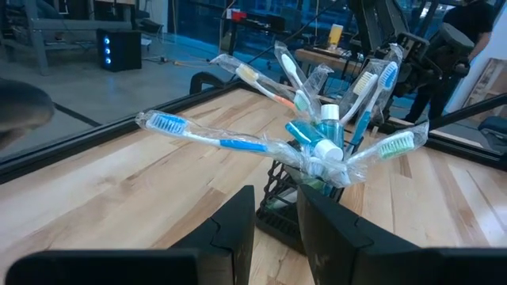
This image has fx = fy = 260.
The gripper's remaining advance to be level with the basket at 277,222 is 154 millimeters.
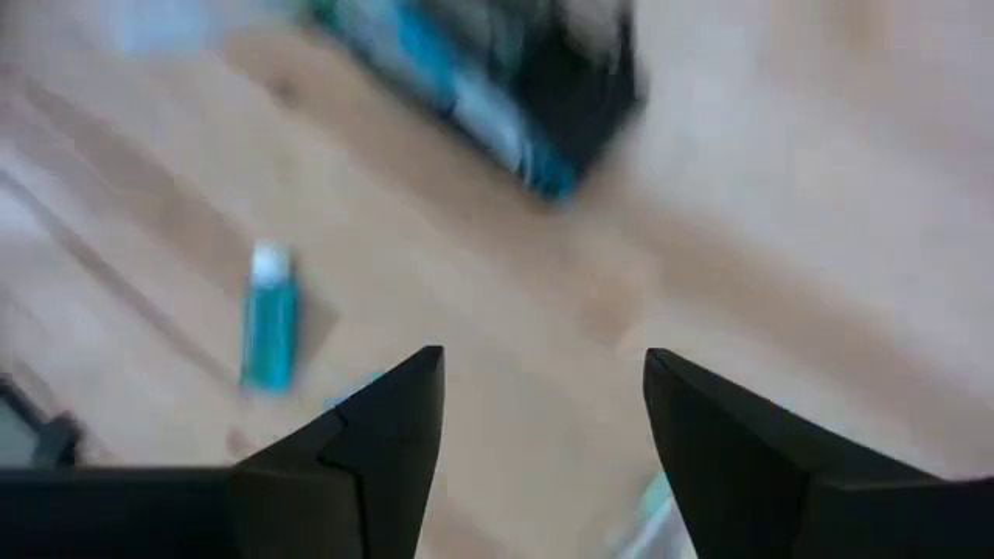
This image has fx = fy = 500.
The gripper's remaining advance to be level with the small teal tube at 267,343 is 187 millimeters.
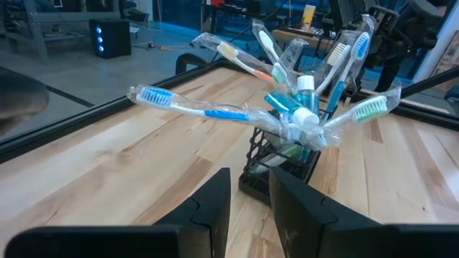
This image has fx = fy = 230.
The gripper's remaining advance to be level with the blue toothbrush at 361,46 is 216 millimeters.
